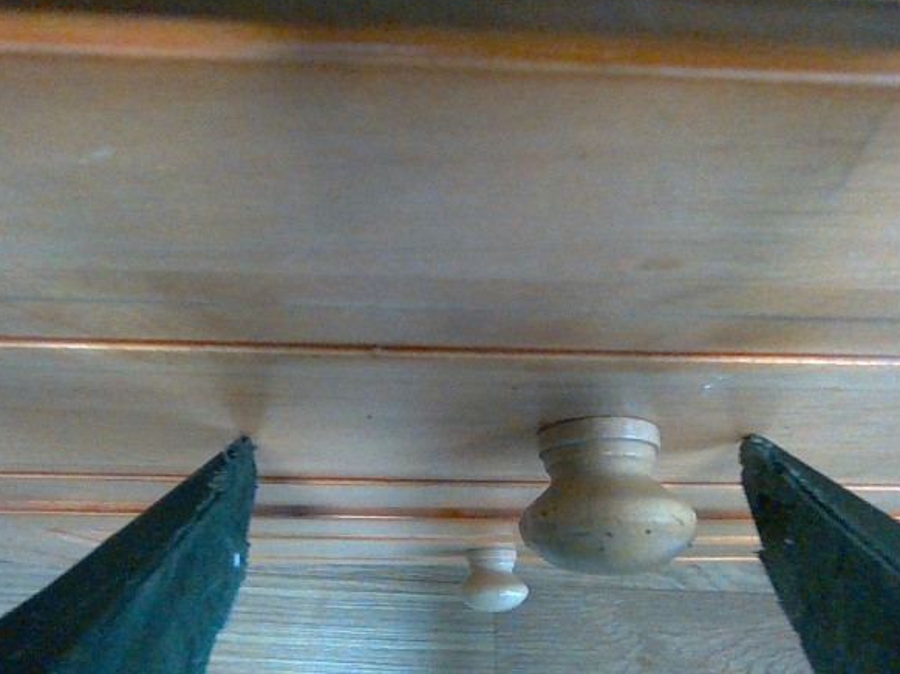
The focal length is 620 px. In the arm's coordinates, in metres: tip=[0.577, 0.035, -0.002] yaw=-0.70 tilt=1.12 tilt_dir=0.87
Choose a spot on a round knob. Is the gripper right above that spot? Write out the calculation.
Round knob: pixel (603, 518)
Spot straight below the gripper: (487, 448)
Gap right in the picture: about 0.015 m
Gap up in the picture: about -0.013 m
Picture right, in the arm's axes = (cos(yaw), sin(yaw)) = (cos(-0.70), sin(-0.70)) = (0.765, -0.644)
Picture up, in the arm's axes = (-sin(yaw), cos(yaw)) = (0.644, 0.765)
Move = gap right * picture right + gap up * picture up = 0.015 * (0.765, -0.644) + (-0.013) * (0.644, 0.765) = (0.003, -0.020) m
New position = tip + move = (0.577, 0.035) + (0.003, -0.020) = (0.580, 0.015) m
Length of the move = sqrt(0.003^2 + (-0.020)^2) = 0.02022 m
Lined up (within 0.02 m)? 0.02022 >= 0.02, so no
